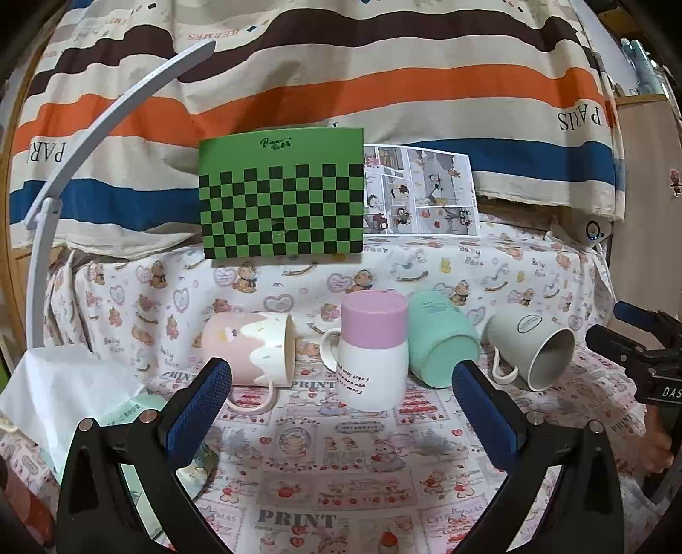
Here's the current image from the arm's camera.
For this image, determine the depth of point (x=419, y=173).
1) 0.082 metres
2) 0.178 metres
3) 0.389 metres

3)

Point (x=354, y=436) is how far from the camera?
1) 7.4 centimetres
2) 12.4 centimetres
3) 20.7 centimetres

3)

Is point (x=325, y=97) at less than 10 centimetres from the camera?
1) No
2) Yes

1)

